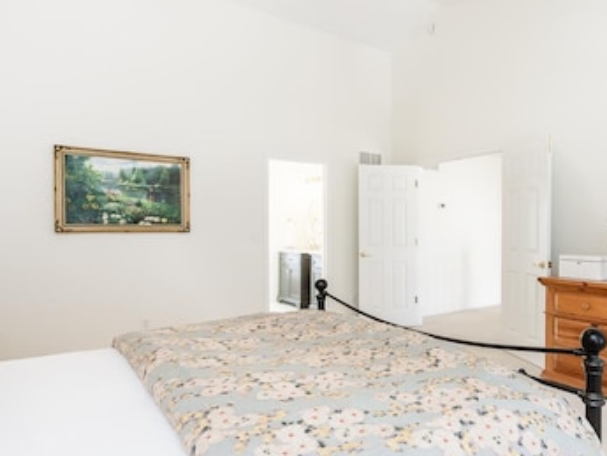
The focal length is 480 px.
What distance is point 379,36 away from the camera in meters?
5.84

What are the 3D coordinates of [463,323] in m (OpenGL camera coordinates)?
(2.09, -1.23, -5.88)

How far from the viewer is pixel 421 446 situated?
1.17m

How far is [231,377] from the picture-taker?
1.79 metres

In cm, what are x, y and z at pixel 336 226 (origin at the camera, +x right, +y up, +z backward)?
(45, 2, -583)

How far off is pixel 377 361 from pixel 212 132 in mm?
3633

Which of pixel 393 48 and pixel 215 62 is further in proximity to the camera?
pixel 393 48

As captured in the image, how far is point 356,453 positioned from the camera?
1.16m

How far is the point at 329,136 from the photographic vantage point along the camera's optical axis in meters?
5.76

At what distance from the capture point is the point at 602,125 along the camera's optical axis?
371cm

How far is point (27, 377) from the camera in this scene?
2.15 metres

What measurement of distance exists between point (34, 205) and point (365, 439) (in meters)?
3.92

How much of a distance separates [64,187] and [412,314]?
12.6 ft

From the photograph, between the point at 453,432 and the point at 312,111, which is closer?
the point at 453,432

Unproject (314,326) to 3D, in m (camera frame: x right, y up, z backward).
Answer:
(0.08, -0.53, -2.58)

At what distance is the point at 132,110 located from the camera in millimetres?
4670

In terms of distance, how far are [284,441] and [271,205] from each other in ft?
21.9

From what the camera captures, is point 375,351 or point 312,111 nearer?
point 375,351

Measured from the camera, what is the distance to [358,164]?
5985 mm

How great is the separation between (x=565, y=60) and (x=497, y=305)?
4082mm

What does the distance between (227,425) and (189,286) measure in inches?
143

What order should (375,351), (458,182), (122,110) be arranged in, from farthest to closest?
(458,182) > (122,110) > (375,351)

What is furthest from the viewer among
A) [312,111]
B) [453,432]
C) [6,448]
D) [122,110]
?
[312,111]
